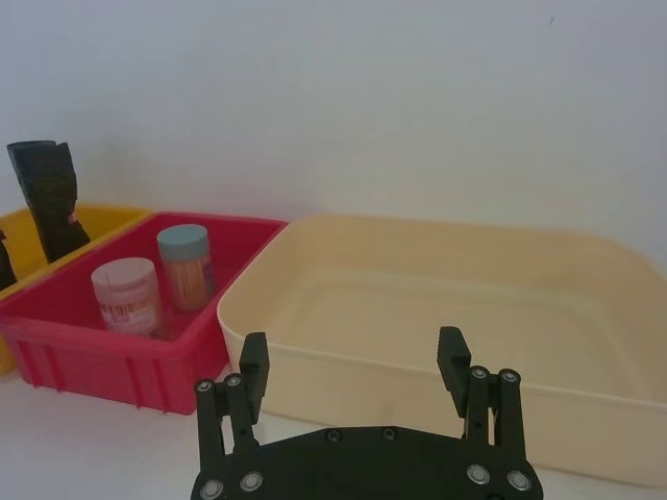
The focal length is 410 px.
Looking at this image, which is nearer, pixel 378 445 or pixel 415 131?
pixel 378 445

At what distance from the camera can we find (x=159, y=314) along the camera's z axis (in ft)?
1.18

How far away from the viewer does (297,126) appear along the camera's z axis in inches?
18.59

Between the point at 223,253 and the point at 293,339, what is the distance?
181mm

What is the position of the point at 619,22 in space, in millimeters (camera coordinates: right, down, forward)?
(243, -195, 348)

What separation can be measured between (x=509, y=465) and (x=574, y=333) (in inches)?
12.96

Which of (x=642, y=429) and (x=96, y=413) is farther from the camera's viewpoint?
(x=96, y=413)

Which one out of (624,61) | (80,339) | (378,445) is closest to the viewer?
(378,445)

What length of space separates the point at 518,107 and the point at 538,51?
5.1 cm

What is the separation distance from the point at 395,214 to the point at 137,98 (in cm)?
35.5

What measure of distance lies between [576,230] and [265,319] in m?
0.34

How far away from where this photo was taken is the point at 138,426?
30.4 cm

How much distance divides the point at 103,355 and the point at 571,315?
0.42 meters

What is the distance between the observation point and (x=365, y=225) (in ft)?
1.59

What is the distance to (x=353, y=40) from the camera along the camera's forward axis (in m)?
0.41

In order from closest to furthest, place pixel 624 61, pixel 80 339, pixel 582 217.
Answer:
pixel 80 339
pixel 624 61
pixel 582 217

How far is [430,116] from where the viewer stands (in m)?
0.43

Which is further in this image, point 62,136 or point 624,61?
point 62,136

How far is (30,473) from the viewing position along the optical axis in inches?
10.78

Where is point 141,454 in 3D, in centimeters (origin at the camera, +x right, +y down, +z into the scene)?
(-13.6, 14.3, 28.4)

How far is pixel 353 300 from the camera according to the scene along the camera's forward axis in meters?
0.46

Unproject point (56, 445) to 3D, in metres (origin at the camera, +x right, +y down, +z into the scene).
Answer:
(-0.200, 0.141, 0.292)

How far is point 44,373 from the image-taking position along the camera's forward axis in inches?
12.96
